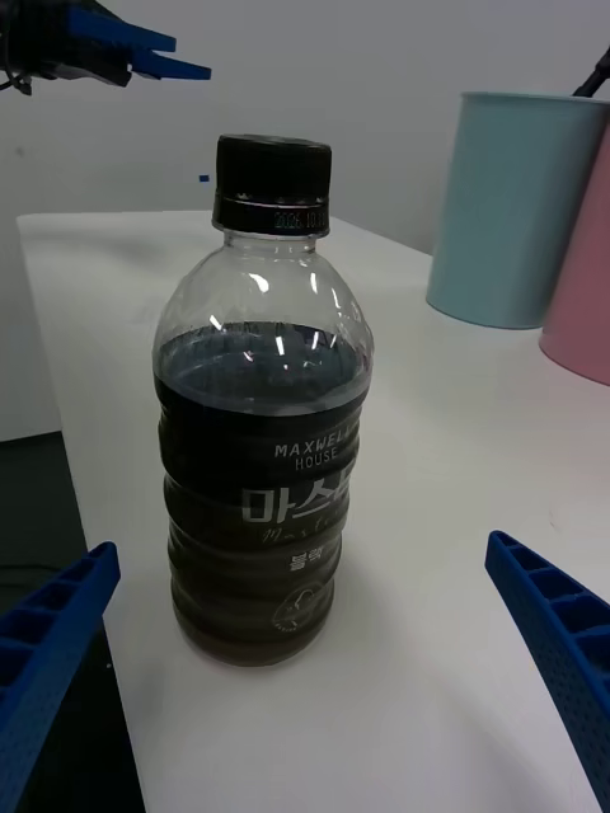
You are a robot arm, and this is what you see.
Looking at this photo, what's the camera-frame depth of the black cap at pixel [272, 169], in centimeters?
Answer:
11.6 cm
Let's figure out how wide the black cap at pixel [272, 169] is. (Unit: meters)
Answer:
0.029 m
